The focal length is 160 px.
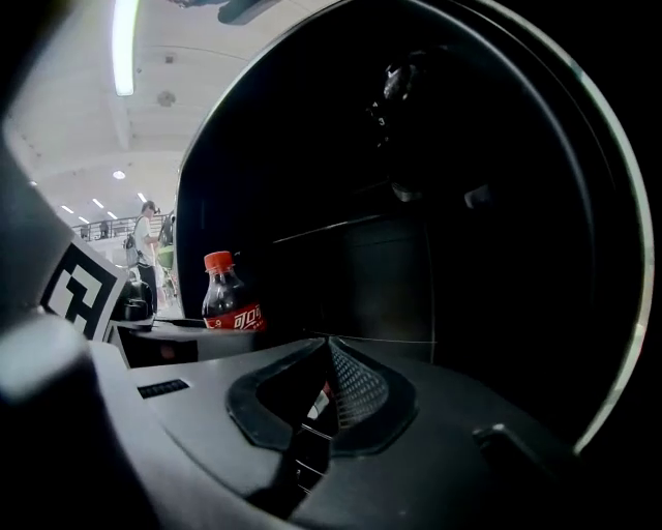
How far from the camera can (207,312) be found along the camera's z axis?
0.390 feet
